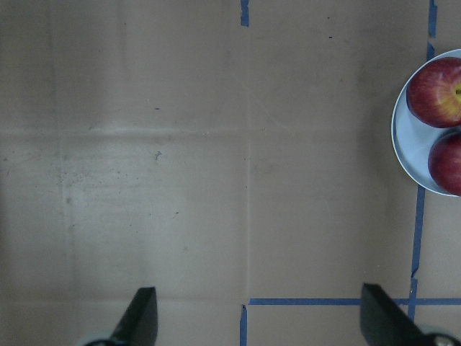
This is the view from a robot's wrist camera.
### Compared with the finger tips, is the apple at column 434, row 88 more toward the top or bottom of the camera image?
top

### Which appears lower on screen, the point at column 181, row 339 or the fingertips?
the point at column 181, row 339

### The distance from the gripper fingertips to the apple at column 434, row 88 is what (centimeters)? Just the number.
32.2

